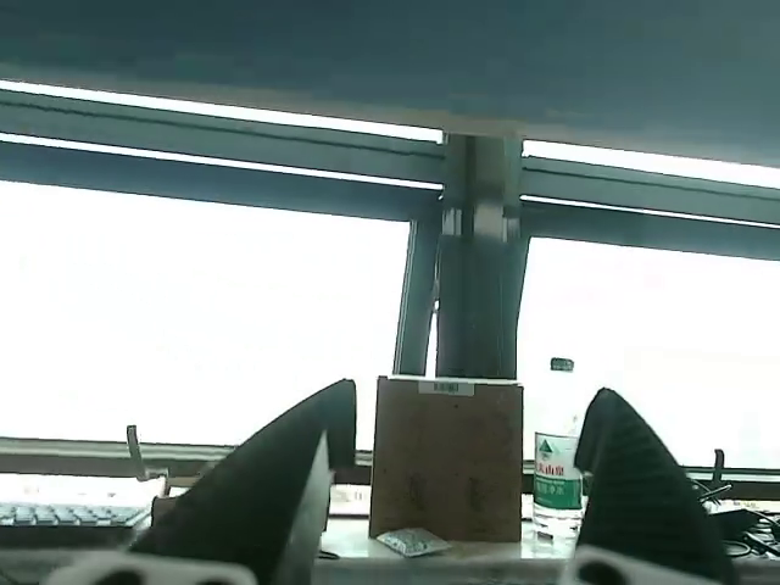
Can you tell how far the bottle at (555, 452) is from the camera? No need to be exact. Use a full sentence.
=> The bottle at (555, 452) has a depth from the camera of 0.67 metres.
The cardboard box at (445, 457) — how wide is it in reality? No need to be exact. Use a full sentence.
=> Measured across, the cardboard box at (445, 457) comes to 0.17 metres.
Guess how far the cardboard box at (445, 457) is from the lens. No need to be exact. Use a full sentence.
=> The cardboard box at (445, 457) appears at a camera distance of 0.63 metres.
